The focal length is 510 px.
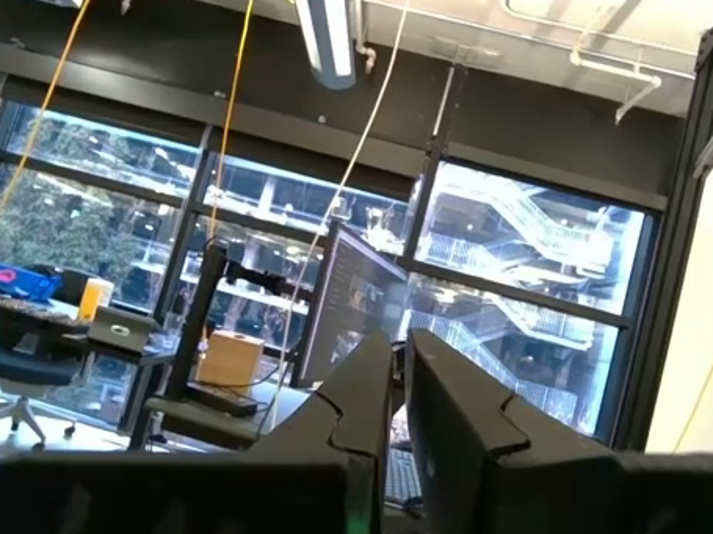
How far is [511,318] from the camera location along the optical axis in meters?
3.383

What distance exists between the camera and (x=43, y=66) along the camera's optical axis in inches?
129.81

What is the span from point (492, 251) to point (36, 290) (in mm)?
2630

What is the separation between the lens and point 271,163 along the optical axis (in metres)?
3.389

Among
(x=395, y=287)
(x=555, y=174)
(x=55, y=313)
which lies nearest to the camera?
(x=395, y=287)

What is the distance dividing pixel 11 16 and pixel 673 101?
4.282m

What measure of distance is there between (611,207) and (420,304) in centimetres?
142.6

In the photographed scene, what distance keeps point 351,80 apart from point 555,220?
64.52 inches

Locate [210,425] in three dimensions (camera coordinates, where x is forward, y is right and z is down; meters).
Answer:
(1.154, -0.333, 0.362)

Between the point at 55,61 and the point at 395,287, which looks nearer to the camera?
the point at 395,287

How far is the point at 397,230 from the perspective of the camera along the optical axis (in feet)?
11.128

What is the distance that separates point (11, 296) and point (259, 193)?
1.590m

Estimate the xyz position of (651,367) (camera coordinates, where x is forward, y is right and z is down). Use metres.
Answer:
(0.741, 0.431, 0.147)

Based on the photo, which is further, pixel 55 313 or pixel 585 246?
pixel 585 246

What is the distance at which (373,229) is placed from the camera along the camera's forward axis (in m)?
3.396

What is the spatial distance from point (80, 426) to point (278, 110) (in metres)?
2.372

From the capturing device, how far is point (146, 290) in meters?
3.358

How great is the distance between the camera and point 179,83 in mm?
3311

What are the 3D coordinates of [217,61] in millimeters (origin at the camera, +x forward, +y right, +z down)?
(3324, -920, -1354)

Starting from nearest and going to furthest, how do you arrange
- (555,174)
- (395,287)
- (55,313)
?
1. (395,287)
2. (55,313)
3. (555,174)

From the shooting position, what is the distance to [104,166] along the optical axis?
3416 mm

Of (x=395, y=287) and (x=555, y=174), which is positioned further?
(x=555, y=174)

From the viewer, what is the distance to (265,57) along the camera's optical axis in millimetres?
3325
